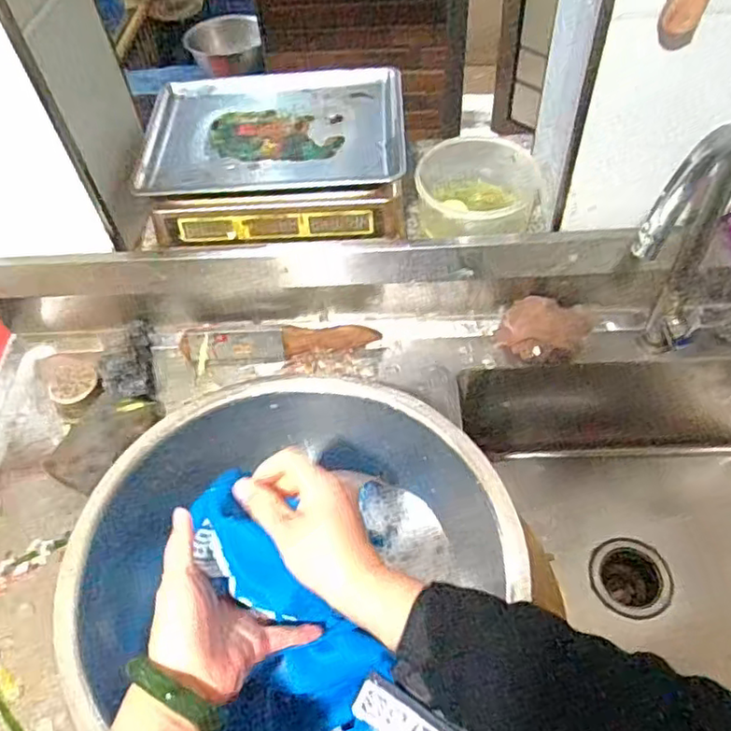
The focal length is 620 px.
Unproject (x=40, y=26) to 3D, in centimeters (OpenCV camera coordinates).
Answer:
(-33.4, -34.8, 64.9)

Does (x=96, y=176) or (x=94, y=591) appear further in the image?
(x=96, y=176)

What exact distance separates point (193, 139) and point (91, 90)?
12.9 centimetres

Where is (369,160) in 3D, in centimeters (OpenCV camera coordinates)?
(0.5, -25.5, 78.0)

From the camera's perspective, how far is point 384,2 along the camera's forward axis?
60.88 inches

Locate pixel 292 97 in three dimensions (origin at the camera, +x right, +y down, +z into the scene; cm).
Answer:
(-10.2, -37.6, 88.3)

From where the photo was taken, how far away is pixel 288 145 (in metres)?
0.82

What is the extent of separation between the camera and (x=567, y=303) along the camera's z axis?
829 millimetres

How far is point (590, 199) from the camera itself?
757mm

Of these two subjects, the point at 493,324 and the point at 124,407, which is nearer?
the point at 124,407

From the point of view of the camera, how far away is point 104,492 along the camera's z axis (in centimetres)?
55.8

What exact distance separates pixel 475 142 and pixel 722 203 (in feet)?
1.10

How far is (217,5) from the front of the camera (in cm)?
241.1

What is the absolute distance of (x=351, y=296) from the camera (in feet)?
3.01

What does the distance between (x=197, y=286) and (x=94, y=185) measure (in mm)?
170

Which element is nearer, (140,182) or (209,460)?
(209,460)

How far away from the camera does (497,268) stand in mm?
796

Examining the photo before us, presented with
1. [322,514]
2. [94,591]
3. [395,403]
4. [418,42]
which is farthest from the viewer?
[418,42]

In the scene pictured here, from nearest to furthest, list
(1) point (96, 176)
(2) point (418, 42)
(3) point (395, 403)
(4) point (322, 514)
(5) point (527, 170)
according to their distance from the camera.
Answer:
(4) point (322, 514)
(3) point (395, 403)
(1) point (96, 176)
(5) point (527, 170)
(2) point (418, 42)

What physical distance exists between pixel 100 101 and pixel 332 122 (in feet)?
0.94

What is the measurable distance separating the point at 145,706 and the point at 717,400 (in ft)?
3.16

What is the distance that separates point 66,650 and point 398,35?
155.9 cm

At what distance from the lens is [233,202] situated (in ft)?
2.62
